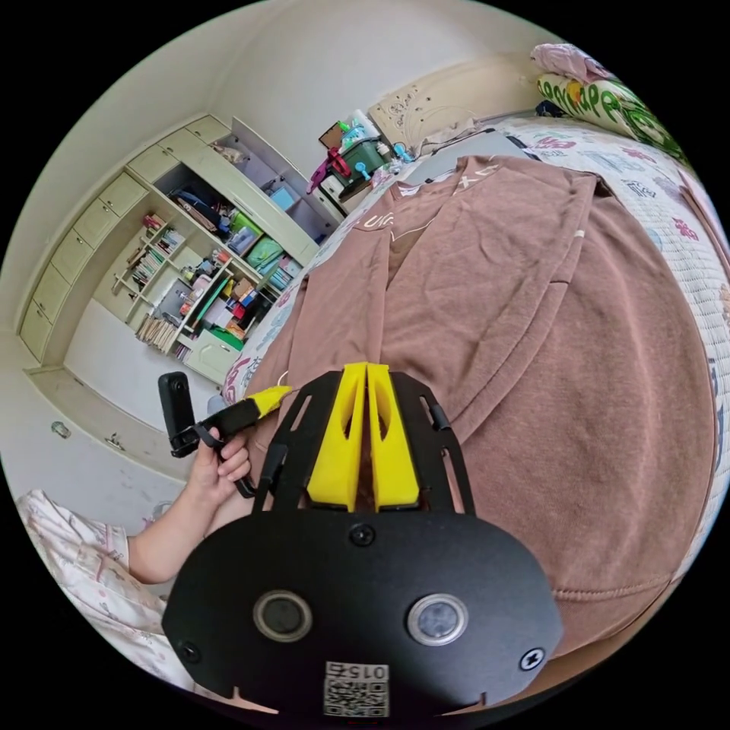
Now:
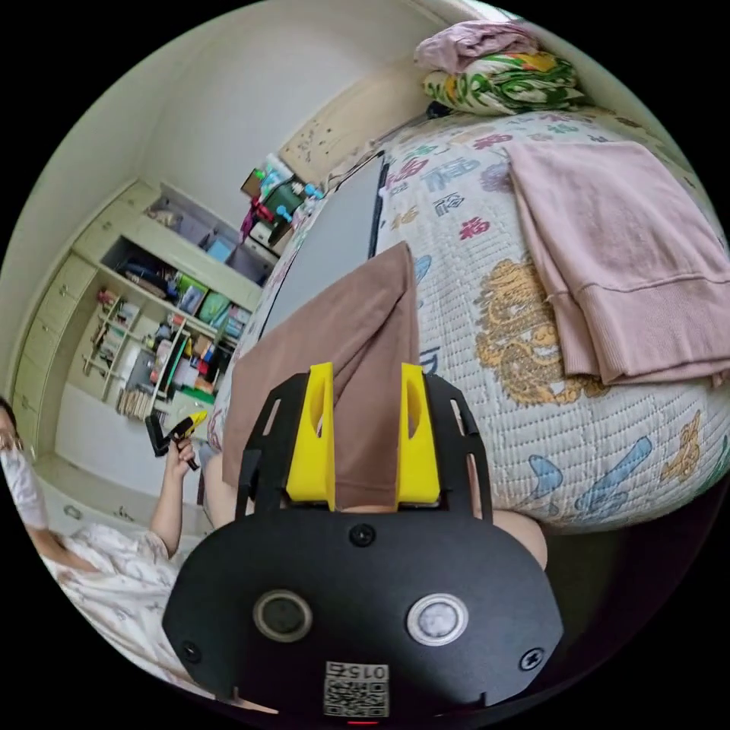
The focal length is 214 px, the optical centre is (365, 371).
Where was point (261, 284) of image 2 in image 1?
[319, 242]
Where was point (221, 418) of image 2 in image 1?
[247, 370]
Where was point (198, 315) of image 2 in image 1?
[246, 257]
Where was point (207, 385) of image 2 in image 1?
[239, 331]
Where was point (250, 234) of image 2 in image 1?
[320, 185]
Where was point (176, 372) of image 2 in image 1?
[209, 311]
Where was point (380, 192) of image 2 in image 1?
[526, 150]
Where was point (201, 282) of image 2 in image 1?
[257, 224]
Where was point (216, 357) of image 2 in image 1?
[255, 303]
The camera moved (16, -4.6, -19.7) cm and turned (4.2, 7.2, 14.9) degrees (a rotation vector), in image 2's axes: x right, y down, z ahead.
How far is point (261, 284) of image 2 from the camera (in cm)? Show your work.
Match in image 1: (319, 242)
Lens distortion: too large to triangulate
Estimated depth ~ 296.1 cm
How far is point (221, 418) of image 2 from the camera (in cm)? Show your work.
Match in image 1: (247, 370)
Lens distortion: too large to triangulate
Estimated depth ~ 69.3 cm
